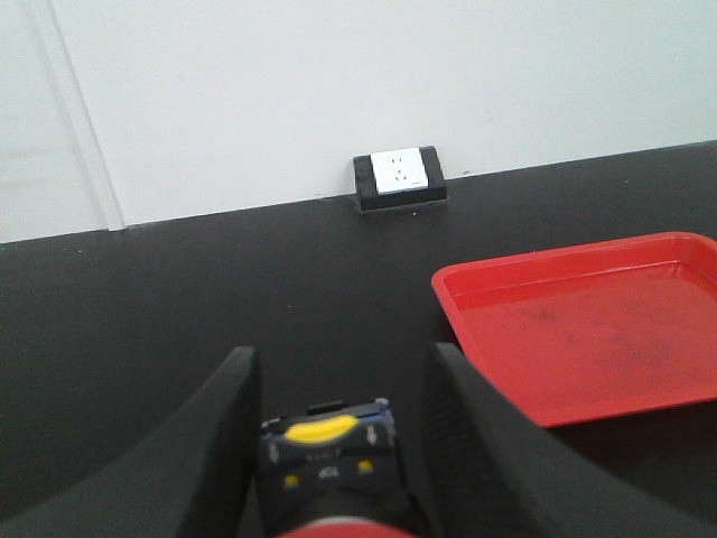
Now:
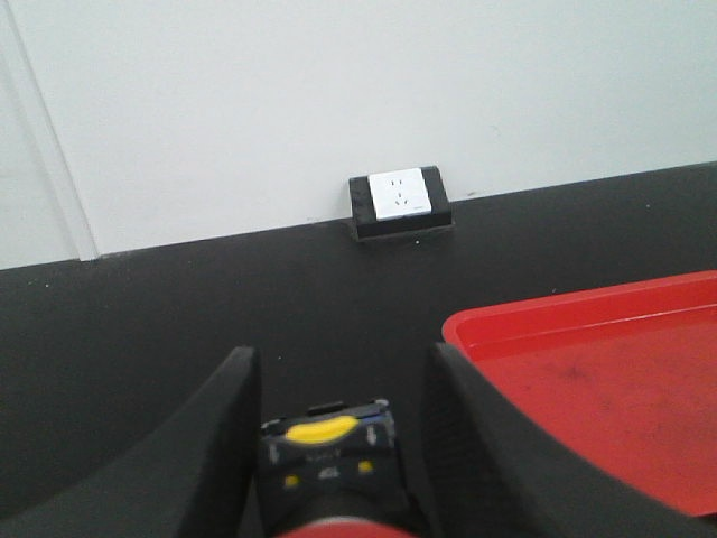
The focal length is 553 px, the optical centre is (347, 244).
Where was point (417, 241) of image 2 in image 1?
[414, 213]
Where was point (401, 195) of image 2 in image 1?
[401, 172]
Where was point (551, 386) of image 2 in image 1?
[524, 325]
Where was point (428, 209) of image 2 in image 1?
[425, 184]
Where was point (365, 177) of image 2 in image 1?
[368, 156]
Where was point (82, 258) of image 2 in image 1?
[110, 228]
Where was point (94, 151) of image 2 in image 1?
[122, 131]
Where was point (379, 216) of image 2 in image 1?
[380, 191]
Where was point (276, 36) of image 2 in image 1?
[287, 26]
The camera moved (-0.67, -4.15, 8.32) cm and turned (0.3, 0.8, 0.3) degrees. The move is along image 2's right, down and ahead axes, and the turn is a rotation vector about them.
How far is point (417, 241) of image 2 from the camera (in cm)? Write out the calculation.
Same point in image 1: (414, 213)
Lens distortion: small
Corrected for the turn = (414, 213) rotated by (-0.3, -0.8, -0.3) degrees = (406, 216)
Disparity in y = 216 - 241 = -25 px
Pixels from centre = 216 - 244 = -28 px
Depth = (focal length * move down - pixels from centre * move ahead) / disparity = (553 * (-4.15) - (-28) * 8.32) / (-25) = (-2294.95 - (-232.96)) / (-25) = -2061.99 / (-25) = 82.5 cm
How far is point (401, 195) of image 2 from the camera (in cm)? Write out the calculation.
Same point in image 1: (401, 172)
Lens distortion: small
Corrected for the turn = (401, 172) rotated by (-0.3, -0.8, -0.3) degrees = (393, 175)
Disparity in y = 175 - 195 = -20 px
Pixels from centre = 175 - 244 = -69 px
Depth = (focal length * move down - pixels from centre * move ahead) / disparity = (553 * (-4.15) - (-69) * 8.32) / (-20) = (-2294.95 - (-574.08)) / (-20) = -1720.87 / (-20) = 86.0 cm
